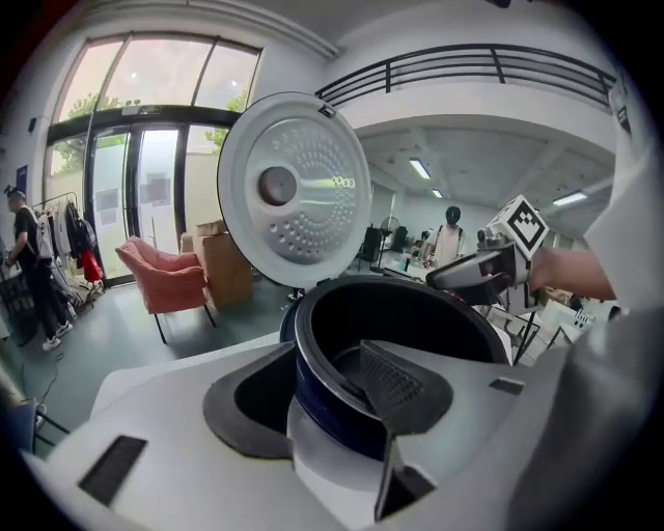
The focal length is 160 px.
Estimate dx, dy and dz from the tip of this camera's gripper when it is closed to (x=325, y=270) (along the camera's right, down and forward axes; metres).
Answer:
(-0.010, -0.046, 0.136)

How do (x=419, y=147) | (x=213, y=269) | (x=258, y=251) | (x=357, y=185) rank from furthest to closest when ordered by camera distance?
1. (x=419, y=147)
2. (x=213, y=269)
3. (x=357, y=185)
4. (x=258, y=251)

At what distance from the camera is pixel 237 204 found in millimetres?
137

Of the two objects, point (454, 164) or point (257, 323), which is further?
point (454, 164)

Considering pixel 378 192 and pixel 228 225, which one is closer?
pixel 228 225

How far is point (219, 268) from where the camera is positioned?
140.5 centimetres

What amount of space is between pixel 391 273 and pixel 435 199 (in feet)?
15.529

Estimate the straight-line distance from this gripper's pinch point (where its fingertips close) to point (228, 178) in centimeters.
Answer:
17.0

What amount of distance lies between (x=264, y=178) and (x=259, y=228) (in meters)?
0.055

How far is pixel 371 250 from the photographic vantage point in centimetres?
431.3

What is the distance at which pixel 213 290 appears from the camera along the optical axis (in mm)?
1404

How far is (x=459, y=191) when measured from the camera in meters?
3.727

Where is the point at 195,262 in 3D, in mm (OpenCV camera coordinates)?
(-1394, -26, 1378)

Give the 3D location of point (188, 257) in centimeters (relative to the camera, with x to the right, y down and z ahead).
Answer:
(-145.8, -8.0, 133.1)

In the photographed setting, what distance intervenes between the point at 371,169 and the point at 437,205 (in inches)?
108.90

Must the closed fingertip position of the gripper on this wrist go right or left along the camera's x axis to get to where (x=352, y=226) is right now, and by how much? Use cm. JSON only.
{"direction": "right", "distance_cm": 4.0}

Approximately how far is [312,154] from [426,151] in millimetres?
3474

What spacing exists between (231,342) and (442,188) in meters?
6.140

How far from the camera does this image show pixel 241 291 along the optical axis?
1702mm

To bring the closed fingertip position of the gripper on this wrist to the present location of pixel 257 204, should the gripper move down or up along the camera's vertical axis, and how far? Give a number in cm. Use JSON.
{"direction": "up", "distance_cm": 12.0}

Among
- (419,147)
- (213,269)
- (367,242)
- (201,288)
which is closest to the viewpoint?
(201,288)

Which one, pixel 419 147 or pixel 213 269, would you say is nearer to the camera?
pixel 213 269

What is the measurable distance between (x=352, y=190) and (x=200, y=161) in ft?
9.541

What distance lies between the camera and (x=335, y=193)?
243 millimetres

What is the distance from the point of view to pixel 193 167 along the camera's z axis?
1.721m

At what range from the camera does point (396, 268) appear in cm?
186.6

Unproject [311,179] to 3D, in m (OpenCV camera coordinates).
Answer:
(-0.021, -0.121, 0.204)
